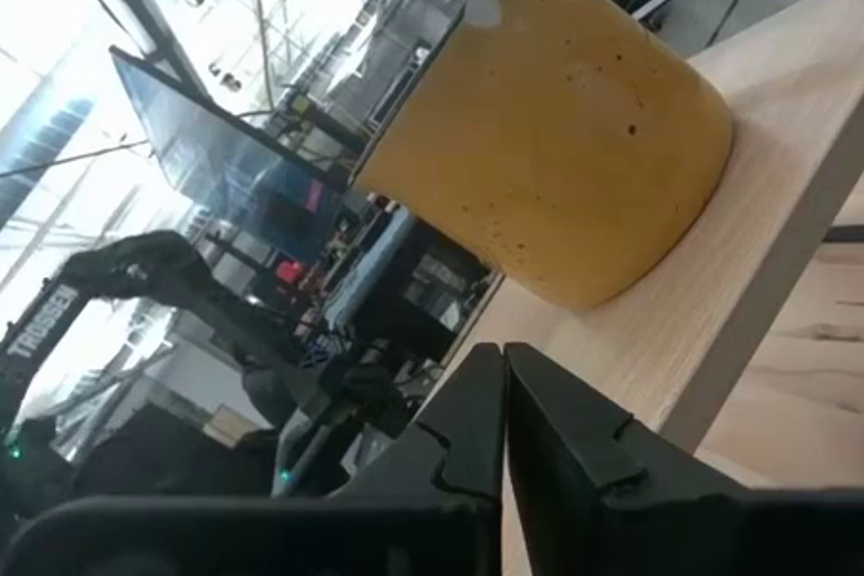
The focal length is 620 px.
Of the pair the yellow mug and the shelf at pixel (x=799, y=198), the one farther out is the yellow mug.
